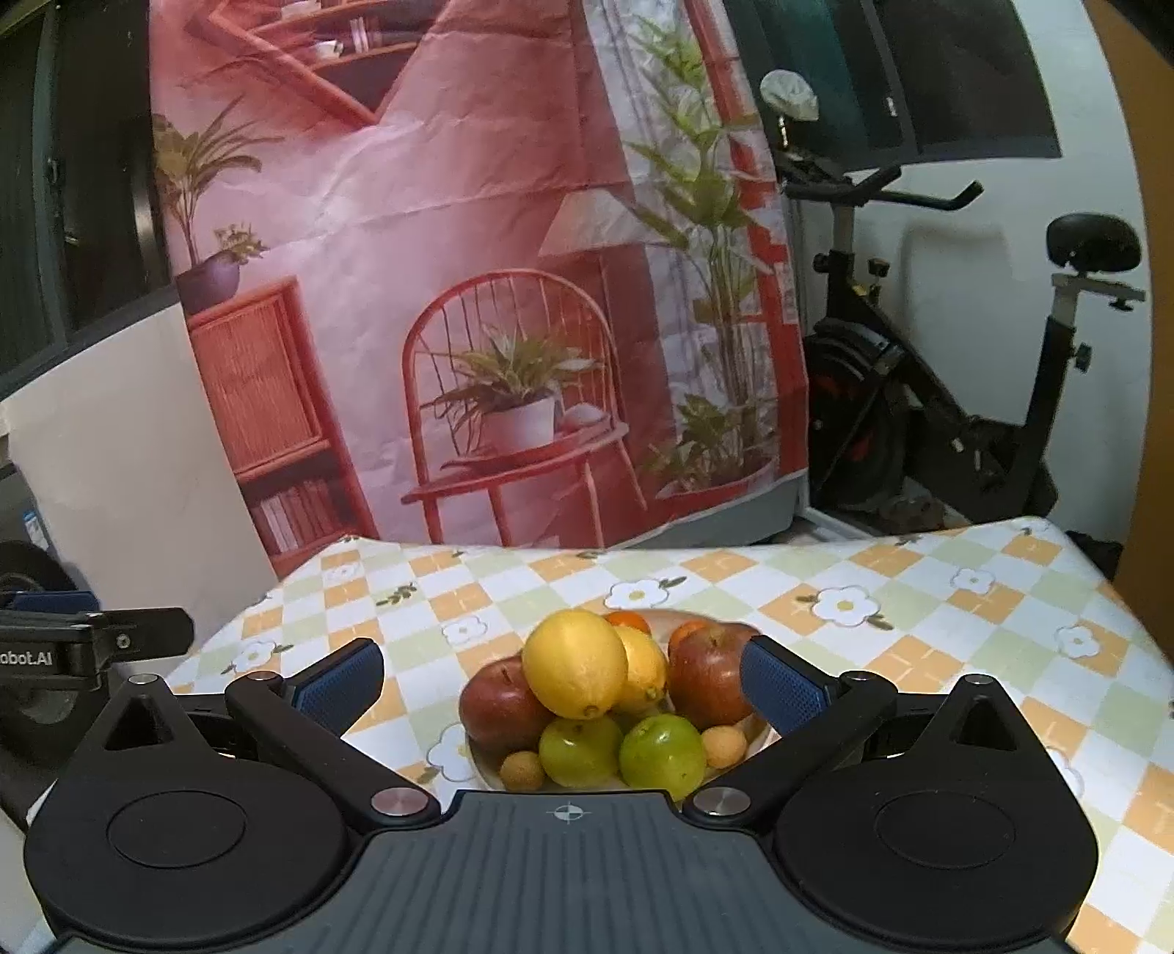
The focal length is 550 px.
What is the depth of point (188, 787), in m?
0.049
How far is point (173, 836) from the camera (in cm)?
4.0
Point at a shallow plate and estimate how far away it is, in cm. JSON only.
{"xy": [662, 621], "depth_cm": 39.3}
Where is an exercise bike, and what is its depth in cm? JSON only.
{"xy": [886, 422], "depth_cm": 111.6}
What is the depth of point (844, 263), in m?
1.065
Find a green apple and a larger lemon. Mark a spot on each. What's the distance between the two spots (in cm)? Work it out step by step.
Green apple: at (577, 753), depth ≈ 27.1 cm
Larger lemon: at (572, 660), depth ≈ 27.0 cm
Gap across the image ≈ 5.3 cm
Depth gap = 27.1 - 27.0 = 0.1 cm
Straight-line distance = √(gap across the image² + depth gap²) = √(5.3² + 0.1²) = 5.3 cm
